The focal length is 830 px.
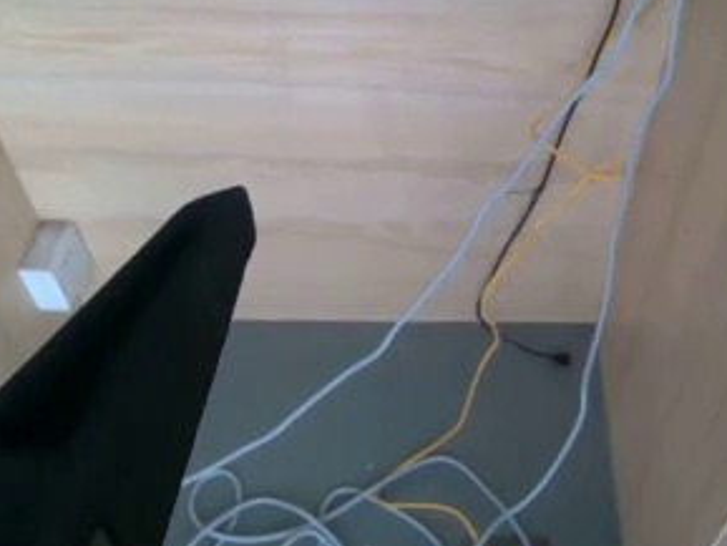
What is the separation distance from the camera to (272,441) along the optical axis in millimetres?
1112

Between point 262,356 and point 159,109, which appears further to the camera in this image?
point 262,356

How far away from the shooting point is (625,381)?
99.1cm

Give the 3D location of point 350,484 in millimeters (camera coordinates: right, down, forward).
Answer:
(-10, 258, 1066)

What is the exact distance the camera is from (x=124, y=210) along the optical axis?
1.091m

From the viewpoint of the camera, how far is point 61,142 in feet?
3.345

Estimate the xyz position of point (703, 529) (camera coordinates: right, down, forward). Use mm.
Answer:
(290, 222, 705)

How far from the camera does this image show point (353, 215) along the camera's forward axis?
3.463 feet

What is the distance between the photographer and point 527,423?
108.1 centimetres

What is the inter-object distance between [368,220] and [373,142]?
0.121m

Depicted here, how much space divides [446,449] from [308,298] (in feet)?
0.899

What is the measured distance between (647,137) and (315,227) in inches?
16.32

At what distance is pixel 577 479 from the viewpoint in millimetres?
1037

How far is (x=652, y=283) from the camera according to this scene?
2.883ft

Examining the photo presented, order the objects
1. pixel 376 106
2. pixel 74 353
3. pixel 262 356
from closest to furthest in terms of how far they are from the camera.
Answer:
1. pixel 74 353
2. pixel 376 106
3. pixel 262 356

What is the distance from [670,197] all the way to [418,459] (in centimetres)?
46.1

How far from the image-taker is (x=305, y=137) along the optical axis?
973 mm

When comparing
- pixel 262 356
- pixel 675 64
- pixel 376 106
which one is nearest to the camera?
pixel 675 64

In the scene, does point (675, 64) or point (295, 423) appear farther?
point (295, 423)

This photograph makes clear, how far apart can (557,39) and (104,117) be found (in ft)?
1.607

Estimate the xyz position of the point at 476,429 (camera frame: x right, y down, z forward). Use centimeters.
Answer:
(14.6, 20.0, 108.5)

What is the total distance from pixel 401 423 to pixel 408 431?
0.046 feet

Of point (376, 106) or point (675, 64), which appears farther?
point (376, 106)
